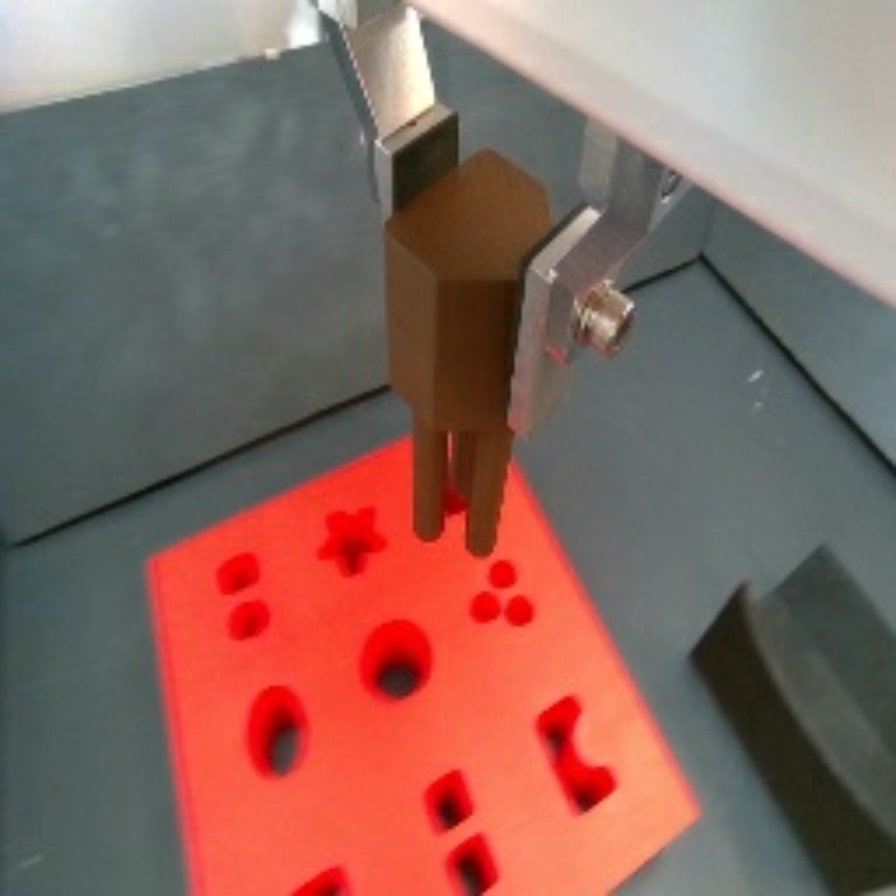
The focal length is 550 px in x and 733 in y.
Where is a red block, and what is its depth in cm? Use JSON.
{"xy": [358, 705], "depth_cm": 29.1}
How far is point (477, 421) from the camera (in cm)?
14.8
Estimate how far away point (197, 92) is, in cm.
38.9
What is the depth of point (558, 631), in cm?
31.4
